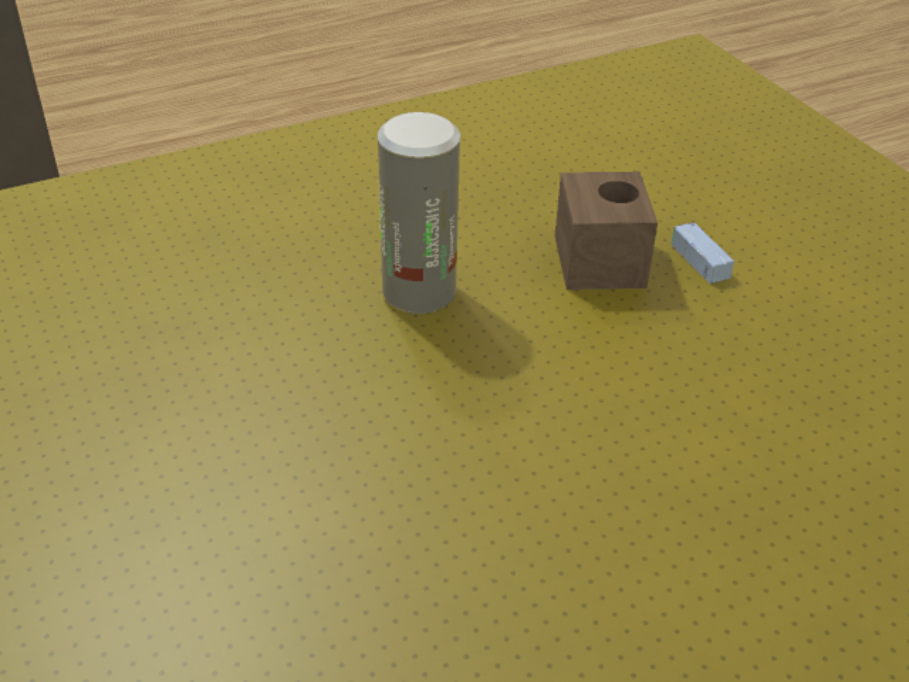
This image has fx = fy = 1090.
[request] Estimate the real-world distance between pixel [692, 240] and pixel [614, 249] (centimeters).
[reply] 7.8 centimeters
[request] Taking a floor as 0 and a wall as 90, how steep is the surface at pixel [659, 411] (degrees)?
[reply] 0°
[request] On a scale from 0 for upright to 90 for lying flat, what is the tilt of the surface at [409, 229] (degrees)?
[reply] 0°
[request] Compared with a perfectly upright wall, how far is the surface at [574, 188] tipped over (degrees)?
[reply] 89°
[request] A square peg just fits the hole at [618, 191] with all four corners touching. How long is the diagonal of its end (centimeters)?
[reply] 3.0 centimeters
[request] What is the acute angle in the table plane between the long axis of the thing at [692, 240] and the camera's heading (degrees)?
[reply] 24°
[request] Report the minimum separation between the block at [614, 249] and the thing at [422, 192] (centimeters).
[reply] 8.0 centimeters
